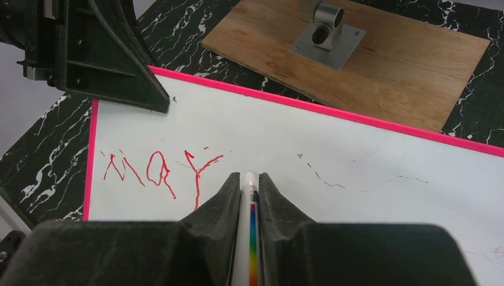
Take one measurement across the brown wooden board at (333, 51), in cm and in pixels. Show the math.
Real span ≈ 44.0 cm
Edge pixels: (222, 20), (464, 88)
Apparent span = √((464 − 222)² + (88 − 20)²) = 251 px
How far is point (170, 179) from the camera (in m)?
0.22
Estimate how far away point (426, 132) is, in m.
0.17
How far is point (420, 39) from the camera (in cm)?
42.0
